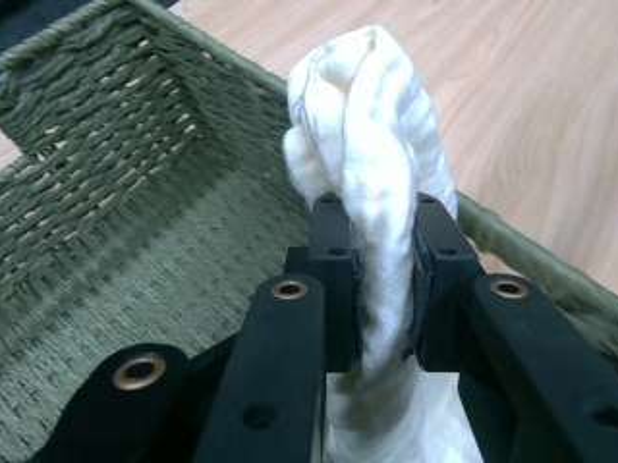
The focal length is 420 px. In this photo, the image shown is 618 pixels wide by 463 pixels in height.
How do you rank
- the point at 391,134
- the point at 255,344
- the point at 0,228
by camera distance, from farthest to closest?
the point at 0,228 → the point at 391,134 → the point at 255,344

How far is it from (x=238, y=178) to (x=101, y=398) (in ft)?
0.784

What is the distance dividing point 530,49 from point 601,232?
0.172 metres

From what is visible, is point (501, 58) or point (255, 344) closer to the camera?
point (255, 344)

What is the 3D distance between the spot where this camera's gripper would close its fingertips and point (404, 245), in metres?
0.019

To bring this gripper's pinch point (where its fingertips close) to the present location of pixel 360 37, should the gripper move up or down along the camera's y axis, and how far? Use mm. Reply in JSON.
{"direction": "up", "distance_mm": 60}

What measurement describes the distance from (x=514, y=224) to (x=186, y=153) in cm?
22.8

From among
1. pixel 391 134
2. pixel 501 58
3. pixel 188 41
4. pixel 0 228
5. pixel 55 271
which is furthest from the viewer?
pixel 501 58

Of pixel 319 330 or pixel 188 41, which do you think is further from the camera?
pixel 188 41

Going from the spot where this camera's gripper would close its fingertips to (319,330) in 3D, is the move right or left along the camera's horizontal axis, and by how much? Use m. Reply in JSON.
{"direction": "left", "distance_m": 0.018}

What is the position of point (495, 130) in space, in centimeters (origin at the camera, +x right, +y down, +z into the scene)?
(13.8, -7.5, 29.8)

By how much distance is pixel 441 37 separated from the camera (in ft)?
1.133

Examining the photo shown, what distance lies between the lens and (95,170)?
0.841 ft

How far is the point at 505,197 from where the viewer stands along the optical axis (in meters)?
0.272

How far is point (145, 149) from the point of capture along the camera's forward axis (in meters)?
0.272

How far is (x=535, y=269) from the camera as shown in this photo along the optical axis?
0.130 metres

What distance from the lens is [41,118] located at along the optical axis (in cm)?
21.5

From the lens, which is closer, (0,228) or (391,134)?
(391,134)

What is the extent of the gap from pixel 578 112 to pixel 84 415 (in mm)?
356

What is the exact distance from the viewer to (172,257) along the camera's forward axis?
10.49 inches

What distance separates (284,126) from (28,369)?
7.77 inches

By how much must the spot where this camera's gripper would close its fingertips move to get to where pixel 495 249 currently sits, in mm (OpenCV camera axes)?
(44, 0, 26)

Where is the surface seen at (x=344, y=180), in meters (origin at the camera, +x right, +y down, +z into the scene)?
(0.009, -0.012, 0.098)

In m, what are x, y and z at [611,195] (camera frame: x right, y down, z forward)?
(0.205, -0.024, 0.266)

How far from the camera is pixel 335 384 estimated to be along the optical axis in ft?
0.323

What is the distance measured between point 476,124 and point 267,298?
0.915 ft

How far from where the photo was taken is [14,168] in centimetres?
22.4
